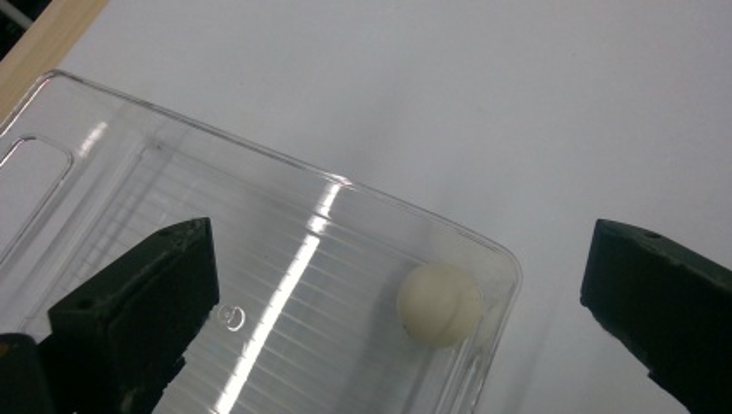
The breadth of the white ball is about 4.5 cm.
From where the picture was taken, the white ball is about 18.8 cm away.
